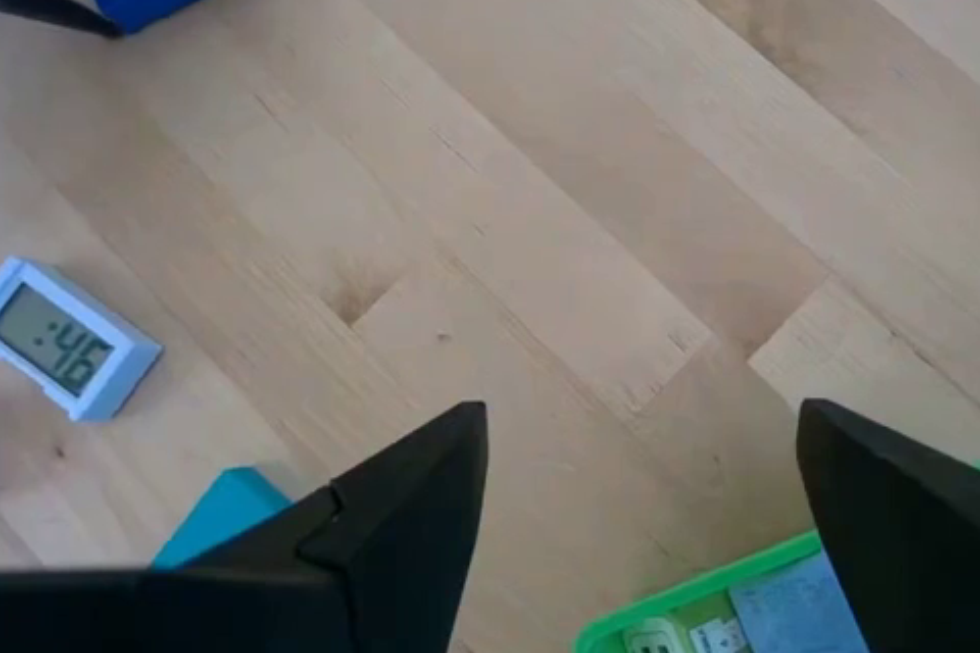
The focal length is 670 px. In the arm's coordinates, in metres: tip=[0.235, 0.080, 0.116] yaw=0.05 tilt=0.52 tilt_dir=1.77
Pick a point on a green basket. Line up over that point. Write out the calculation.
Green basket: at (772, 615)
Where the gripper would land: (650, 425)
Error right in the image ~ 0.032 m
Error up in the image ~ -0.052 m
Image right, in the arm's axes = (cos(yaw), sin(yaw)) = (cos(0.05), sin(0.05)) = (0.999, 0.050)
Image up, in the arm's axes = (-sin(yaw), cos(yaw)) = (-0.050, 0.999)
Move = error right * image right + error up * image up = 0.032 * (0.999, 0.050) + (-0.052) * (-0.050, 0.999) = (0.035, -0.050) m
Goal = tip + move = (0.235, 0.080) + (0.035, -0.050) = (0.270, 0.030) m
Distance to move = sqrt(0.035**2 + (-0.050)**2) = 0.061 m
Lined up before moving (within 0.02 m)? 0.061 >= 0.02, so no
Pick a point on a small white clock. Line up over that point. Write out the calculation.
Small white clock: at (58, 337)
Where the gripper would land: (650, 425)
Error right in the image ~ -0.218 m
Error up in the image ~ 0.032 m
Image right, in the arm's axes = (cos(yaw), sin(yaw)) = (cos(0.05), sin(0.05)) = (0.999, 0.050)
Image up, in the arm's axes = (-sin(yaw), cos(yaw)) = (-0.050, 0.999)
Move = error right * image right + error up * image up = -0.218 * (0.999, 0.050) + 0.032 * (-0.050, 0.999) = (-0.219, 0.021) m
Goal = tip + move = (0.235, 0.080) + (-0.219, 0.021) = (0.016, 0.101) m
Distance to move = sqrt((-0.219)**2 + 0.021**2) = 0.220 m
Lined up before moving (within 0.02 m)? 0.220 >= 0.02, so no
